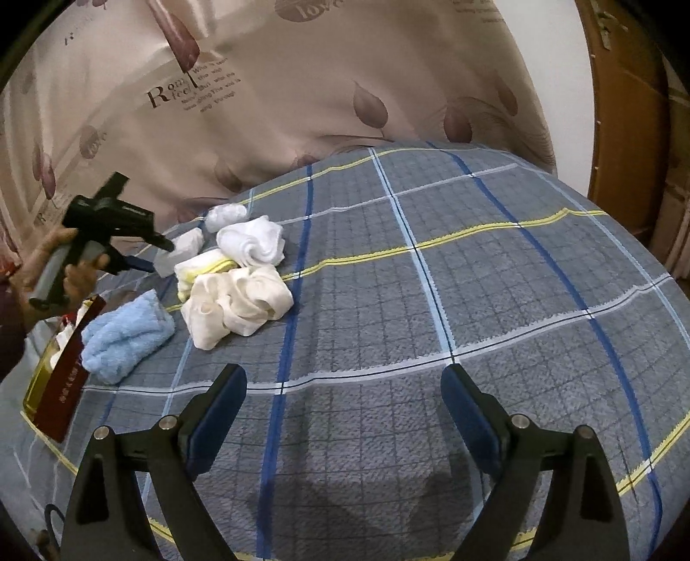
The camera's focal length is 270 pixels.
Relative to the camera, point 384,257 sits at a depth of 218 mm.
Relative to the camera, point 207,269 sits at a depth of 241 mm.
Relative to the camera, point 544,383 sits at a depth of 103 mm.
